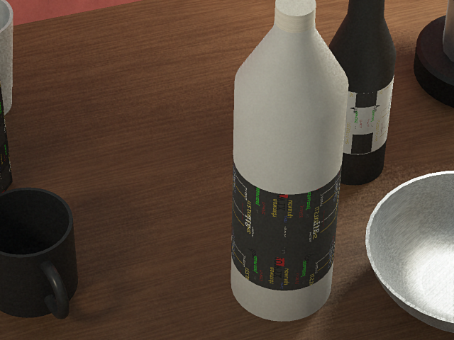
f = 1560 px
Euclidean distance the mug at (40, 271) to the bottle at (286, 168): 0.24 meters
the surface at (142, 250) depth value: 1.39 meters
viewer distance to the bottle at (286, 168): 1.21 meters
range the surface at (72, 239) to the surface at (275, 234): 0.18 meters
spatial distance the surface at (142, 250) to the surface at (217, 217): 0.08 meters
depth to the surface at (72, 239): 1.31 meters
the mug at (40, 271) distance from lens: 1.30 meters
